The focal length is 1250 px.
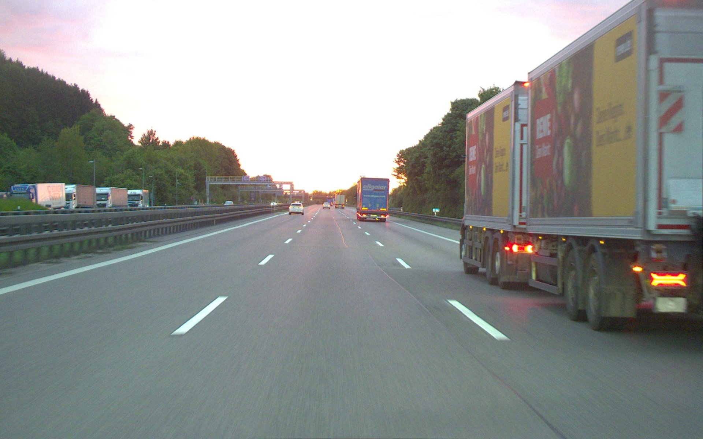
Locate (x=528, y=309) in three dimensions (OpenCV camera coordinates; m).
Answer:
(2.86, 1.50, 20.08)

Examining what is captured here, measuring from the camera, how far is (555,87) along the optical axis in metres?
18.8

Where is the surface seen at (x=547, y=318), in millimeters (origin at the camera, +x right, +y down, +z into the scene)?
(2911, 1512, 18366)

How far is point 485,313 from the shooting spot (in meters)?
18.9

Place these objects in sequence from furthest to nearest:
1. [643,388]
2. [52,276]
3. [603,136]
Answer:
[52,276] → [603,136] → [643,388]

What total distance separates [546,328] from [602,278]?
1303mm

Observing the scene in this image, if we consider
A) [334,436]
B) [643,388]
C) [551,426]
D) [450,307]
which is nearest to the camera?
[334,436]

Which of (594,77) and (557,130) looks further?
(557,130)

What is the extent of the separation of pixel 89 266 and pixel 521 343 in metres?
17.2

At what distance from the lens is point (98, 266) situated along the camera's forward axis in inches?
1186

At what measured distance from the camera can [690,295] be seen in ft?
39.0

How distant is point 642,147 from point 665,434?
526 cm

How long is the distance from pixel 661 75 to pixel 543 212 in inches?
321

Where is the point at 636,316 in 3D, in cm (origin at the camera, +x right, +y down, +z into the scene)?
(320, 113, 1397)

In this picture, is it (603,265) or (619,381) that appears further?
(603,265)

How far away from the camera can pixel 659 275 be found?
14.1 m

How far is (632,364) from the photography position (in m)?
12.9

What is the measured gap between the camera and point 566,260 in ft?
60.7

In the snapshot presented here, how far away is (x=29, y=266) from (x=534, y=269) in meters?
13.4

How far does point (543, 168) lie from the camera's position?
67.9 ft

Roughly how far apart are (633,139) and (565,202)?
3904mm

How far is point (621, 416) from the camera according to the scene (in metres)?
9.41

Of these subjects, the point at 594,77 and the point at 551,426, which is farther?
the point at 594,77
